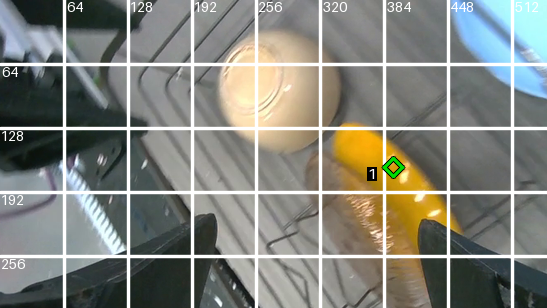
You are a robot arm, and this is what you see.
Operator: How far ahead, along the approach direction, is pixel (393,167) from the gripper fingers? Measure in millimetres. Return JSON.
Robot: {"result_mm": 78}
